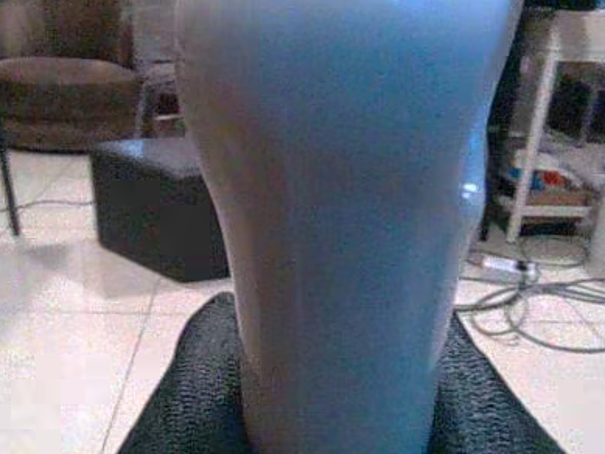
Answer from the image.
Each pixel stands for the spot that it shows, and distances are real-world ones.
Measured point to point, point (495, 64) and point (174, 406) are 47 mm apart.
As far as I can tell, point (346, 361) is 54 mm from the camera.
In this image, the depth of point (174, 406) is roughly 64 mm.
